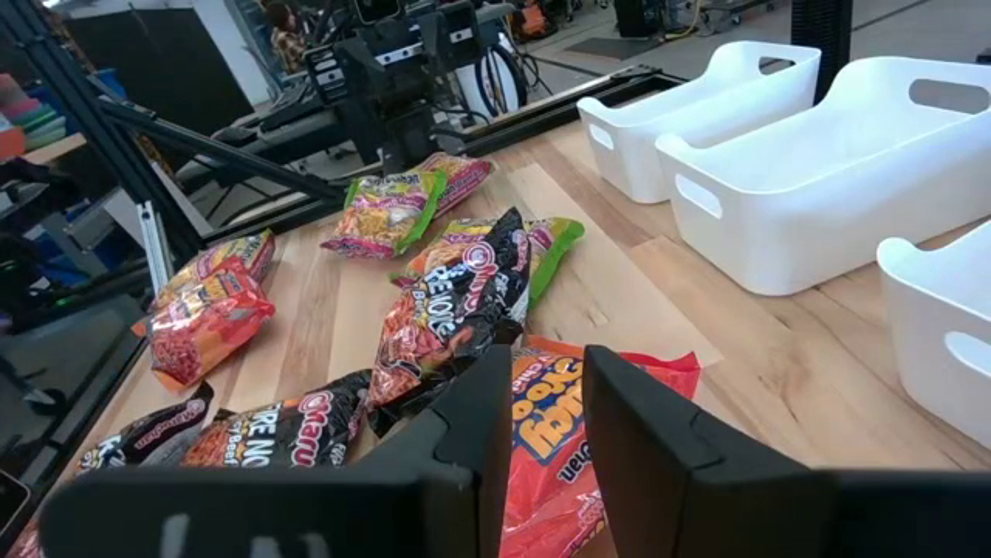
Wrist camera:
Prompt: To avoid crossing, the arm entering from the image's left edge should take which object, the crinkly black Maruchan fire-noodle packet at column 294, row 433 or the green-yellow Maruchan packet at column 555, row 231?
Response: the crinkly black Maruchan fire-noodle packet

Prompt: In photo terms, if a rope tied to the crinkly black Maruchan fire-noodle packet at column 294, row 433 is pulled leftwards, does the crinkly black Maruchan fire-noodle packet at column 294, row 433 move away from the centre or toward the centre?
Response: away from the centre

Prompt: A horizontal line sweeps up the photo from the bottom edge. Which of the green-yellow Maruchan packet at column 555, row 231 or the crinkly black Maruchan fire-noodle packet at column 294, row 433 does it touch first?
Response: the crinkly black Maruchan fire-noodle packet

